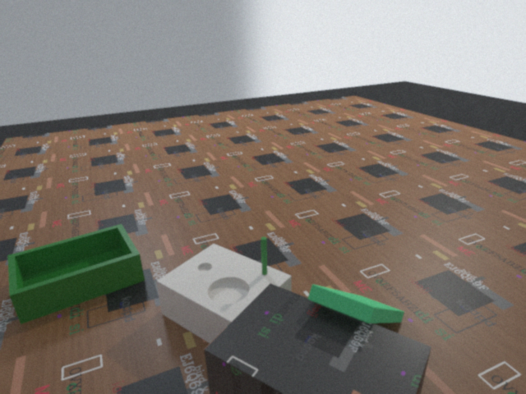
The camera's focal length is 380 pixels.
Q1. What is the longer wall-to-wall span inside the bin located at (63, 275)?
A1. 116 millimetres

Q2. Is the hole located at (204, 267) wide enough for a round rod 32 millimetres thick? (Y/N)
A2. N

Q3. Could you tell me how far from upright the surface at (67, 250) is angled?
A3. 0°

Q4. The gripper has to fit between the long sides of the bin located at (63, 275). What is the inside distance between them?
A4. 72 millimetres

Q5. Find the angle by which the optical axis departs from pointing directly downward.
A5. 65°

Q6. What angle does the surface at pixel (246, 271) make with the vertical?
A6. 90°

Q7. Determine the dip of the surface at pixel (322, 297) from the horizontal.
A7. 51°

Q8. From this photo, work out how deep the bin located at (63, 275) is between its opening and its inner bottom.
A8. 31 millimetres

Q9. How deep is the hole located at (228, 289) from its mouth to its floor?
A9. 7 millimetres

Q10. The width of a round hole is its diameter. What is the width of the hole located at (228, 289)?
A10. 40 millimetres

